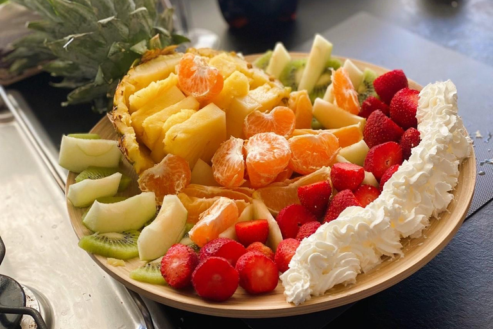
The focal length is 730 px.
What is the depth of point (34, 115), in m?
0.920
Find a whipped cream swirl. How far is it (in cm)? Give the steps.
Location: (390, 207)
Edge pixels: (298, 304), (461, 121)
Size in pixels = sqrt((461 - 298)**2 + (304 - 121)**2) = 245 px
Actual size ~ 20.7 cm
Depth = focal length * actual size / size in pixels = 730 * 20.7 / 245 = 61.7 cm
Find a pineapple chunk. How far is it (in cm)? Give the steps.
Location: (198, 135)
Edge pixels: (165, 152), (225, 115)
Size in pixels = sqrt((225 - 165)**2 + (152 - 115)**2) = 70 px
Actual size ~ 6.8 cm
Depth = focal length * actual size / size in pixels = 730 * 6.8 / 70 = 70.9 cm
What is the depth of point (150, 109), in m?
0.730
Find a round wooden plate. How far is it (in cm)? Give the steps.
Location: (275, 297)
Edge pixels: (95, 262), (452, 236)
Size in pixels = sqrt((452 - 95)**2 + (262 - 236)**2) = 358 px
Actual size ~ 29.3 cm
Depth = focal length * actual size / size in pixels = 730 * 29.3 / 358 = 59.7 cm
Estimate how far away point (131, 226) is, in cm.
67.3
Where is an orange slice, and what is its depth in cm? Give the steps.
Location: (288, 190)
Edge pixels: (263, 202), (330, 171)
Size in pixels = sqrt((330 - 263)**2 + (202 - 171)**2) = 74 px
Actual size ~ 7.0 cm
Depth = focal length * actual size / size in pixels = 730 * 7.0 / 74 = 69.1 cm
